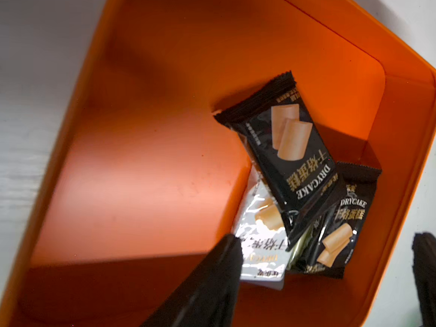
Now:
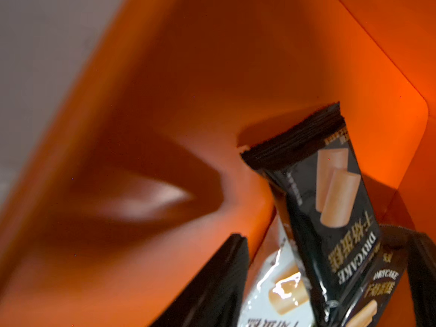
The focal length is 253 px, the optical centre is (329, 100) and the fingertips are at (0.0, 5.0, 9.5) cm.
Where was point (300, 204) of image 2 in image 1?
[259, 144]
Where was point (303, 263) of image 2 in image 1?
[268, 186]
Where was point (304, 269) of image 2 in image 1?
[270, 190]
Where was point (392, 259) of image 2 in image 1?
[356, 190]
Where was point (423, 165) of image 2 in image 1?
[383, 116]
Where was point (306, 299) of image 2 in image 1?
[278, 214]
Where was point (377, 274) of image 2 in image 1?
[344, 201]
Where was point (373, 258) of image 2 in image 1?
[332, 185]
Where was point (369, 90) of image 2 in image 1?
[319, 59]
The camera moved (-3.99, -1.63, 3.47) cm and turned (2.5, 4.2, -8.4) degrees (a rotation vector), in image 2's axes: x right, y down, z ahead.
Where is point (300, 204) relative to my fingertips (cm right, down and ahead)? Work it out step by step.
Same point in image 1: (259, 144)
Lens distortion: small
Without the rotation = (259, 144) rotated by (-2.5, -4.2, 8.4) degrees = (231, 144)
Disparity in x = 231 - 300 = -69 px
Pixels from centre = 231 - 329 = -98 px
Depth = (focal length * move right - pixels from centre * move ahead) / disparity = (253 * (-3.99) - (-98) * 3.47) / (-69) = (-1009.47 - (-340.06)) / (-69) = -669.41 / (-69) = 9.7 cm
Right of the camera: about -1.1 cm
Down from the camera: about 3.7 cm
From the fingertips = (right, down, depth) - fingertips = (-1.1, 3.7, 9.7) - (0.0, 5.0, 9.5) = (-1.1, -1.3, 0.2) cm
Is that point where the fingertips would close? maybe
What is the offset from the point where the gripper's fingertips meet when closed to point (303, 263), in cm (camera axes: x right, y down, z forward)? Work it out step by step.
Same point in image 1: (268, 186)
Lens distortion: small
Without the rotation = (268, 186) rotated by (-2.5, -4.2, 8.4) degrees = (234, 189)
Disparity in y = 189 - 263 = -74 px
Pixels from centre = 189 - 100 = 89 px
Depth = (focal length * move down - pixels from centre * move ahead) / disparity = (253 * (-1.63) - 89 * 3.47) / (-74) = (-412.39 - 308.83) / (-74) = -721.22 / (-74) = 9.7 cm
Right of the camera: about -1.0 cm
Down from the camera: about 5.9 cm
From the fingertips = (right, down, depth) - fingertips = (-1.0, 5.9, 9.7) - (0.0, 5.0, 9.5) = (-1.0, 0.9, 0.2) cm
Is that point where the fingertips would close? yes
